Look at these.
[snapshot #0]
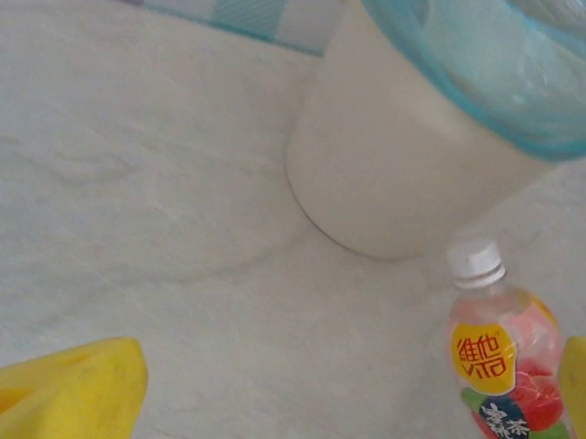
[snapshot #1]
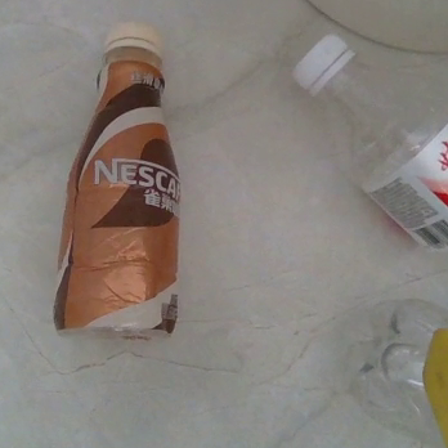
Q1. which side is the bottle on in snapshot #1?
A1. left

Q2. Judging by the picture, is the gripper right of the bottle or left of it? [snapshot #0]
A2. left

